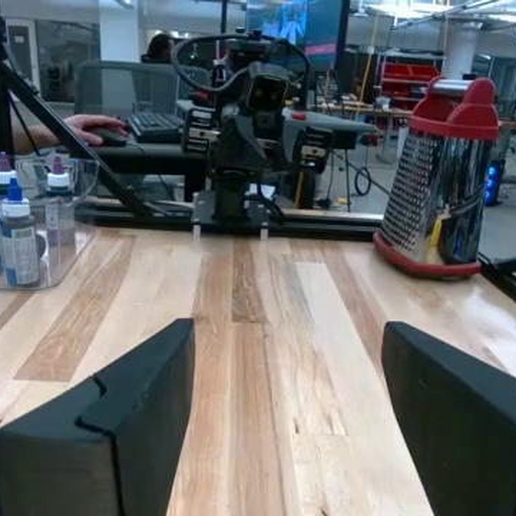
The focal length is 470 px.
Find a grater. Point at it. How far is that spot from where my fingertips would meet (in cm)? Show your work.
Where the fingertips would meet: pixel (292, 340), depth ≈ 10.9 cm
Grater: pixel (426, 238), depth ≈ 62.6 cm
Ahead = object depth − fingertip depth = 62.6 − 10.9 = 51.7 cm
Right of the fingertips ≈ 23.2 cm
Down from the fingertips ≈ -5.0 cm
Total distance = √(ahead² + right² + down²) = √(51.7² + 23.2² + (-5.0)²) = 56.9 cm
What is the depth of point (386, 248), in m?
0.679
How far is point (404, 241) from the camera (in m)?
0.657
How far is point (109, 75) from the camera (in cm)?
202.2
